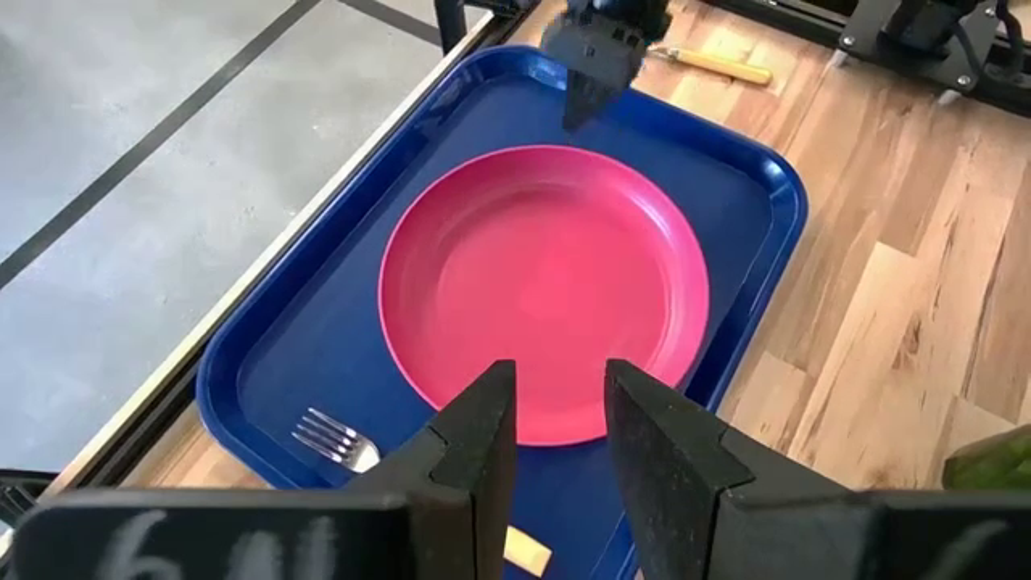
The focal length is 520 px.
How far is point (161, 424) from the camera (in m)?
0.40
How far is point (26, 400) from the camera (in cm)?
130.6
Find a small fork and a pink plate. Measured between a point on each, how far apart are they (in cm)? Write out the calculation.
Small fork: at (324, 434), depth ≈ 39.4 cm
Pink plate: at (542, 273), depth ≈ 43.6 cm
Offset across the image ≈ 20.7 cm
Depth offset = 43.6 - 39.4 = 4.2 cm
Total distance = √(offset across the image² + depth offset²) = √(20.7² + 4.2²) = 21.1 cm
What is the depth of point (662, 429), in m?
0.07
